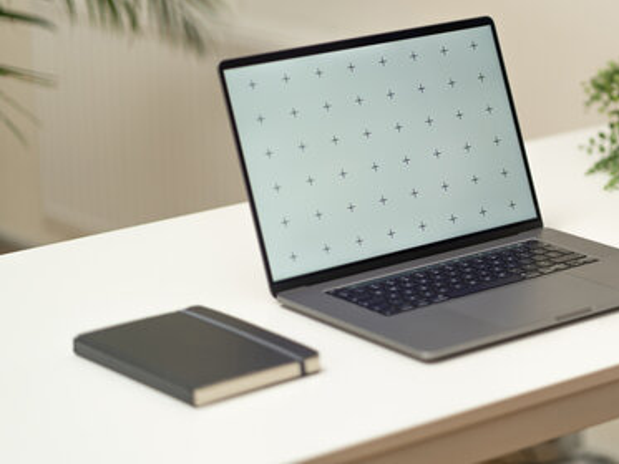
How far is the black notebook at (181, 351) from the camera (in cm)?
212.9
